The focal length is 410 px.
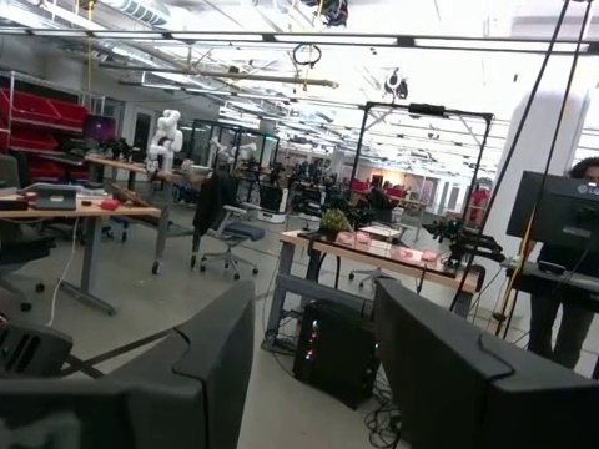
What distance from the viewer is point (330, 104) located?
5232 millimetres

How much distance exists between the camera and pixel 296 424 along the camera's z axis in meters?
2.064

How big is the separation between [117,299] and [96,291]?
0.720 ft

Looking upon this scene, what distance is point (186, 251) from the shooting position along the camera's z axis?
465.8 centimetres

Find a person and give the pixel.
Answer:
(573, 321)

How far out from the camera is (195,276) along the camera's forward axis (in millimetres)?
3905

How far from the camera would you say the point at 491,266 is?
2.626 m

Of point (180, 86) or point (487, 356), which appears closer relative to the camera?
point (487, 356)

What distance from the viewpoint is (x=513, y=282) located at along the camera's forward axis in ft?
7.205

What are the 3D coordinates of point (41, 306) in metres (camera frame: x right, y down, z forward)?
(-1.784, 0.566, 2.652)

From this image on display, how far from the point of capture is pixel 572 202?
7.040 ft

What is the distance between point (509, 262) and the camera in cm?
228.8

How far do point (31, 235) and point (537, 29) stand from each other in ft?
14.255

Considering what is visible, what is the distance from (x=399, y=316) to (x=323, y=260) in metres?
3.151

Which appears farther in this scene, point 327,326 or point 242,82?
point 242,82

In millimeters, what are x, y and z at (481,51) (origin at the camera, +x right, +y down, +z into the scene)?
(1387, -1327, 3168)

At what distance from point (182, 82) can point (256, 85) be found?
1026 millimetres

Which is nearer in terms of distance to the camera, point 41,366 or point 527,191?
point 41,366
